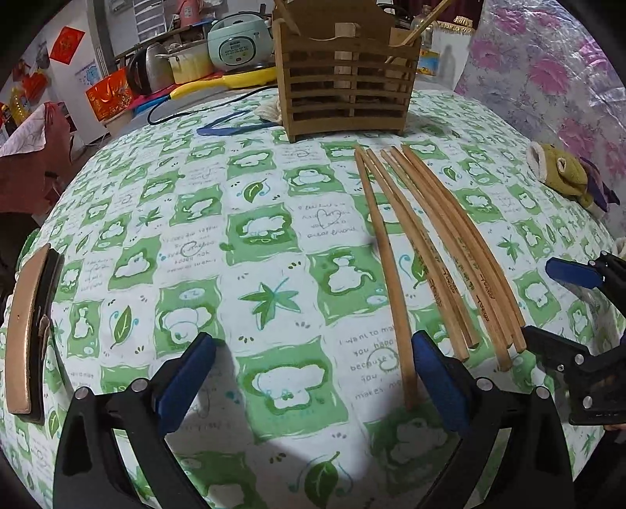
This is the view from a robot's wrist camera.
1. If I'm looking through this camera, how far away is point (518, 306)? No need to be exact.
0.12 meters
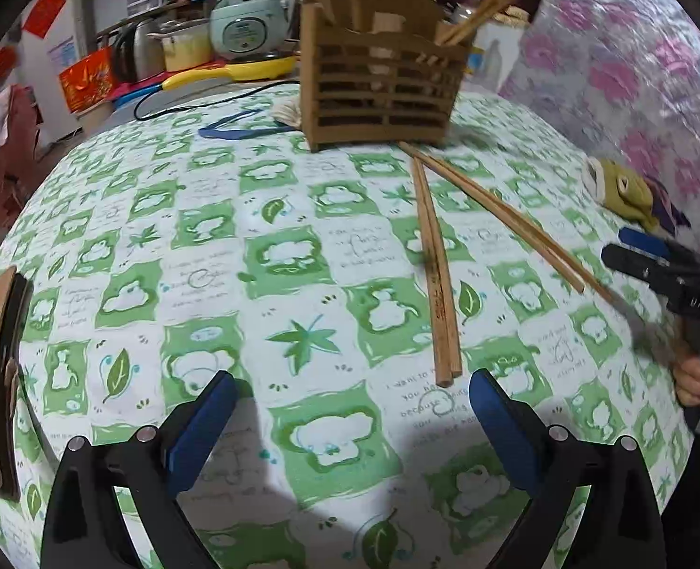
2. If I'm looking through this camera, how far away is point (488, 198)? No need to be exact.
0.21 meters
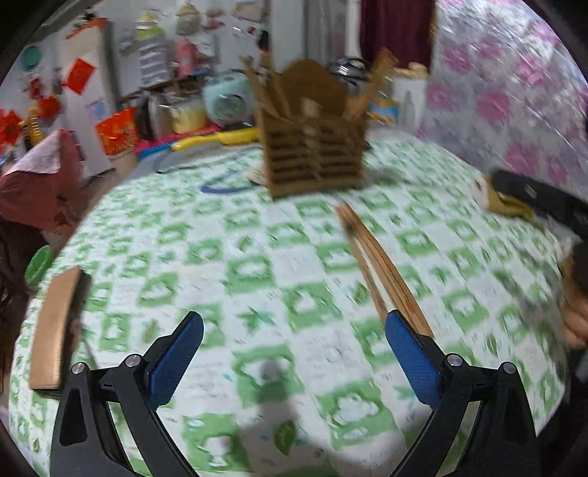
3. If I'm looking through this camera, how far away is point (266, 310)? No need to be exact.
0.18 meters
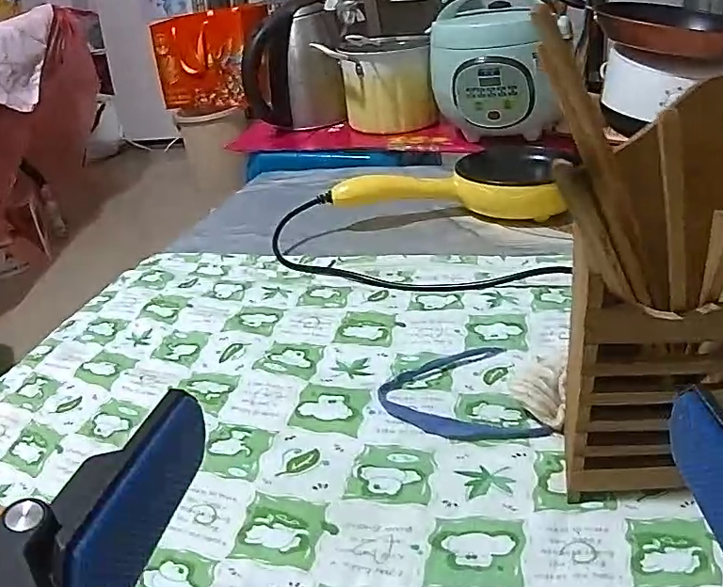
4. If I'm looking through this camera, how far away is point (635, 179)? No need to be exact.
0.23 meters
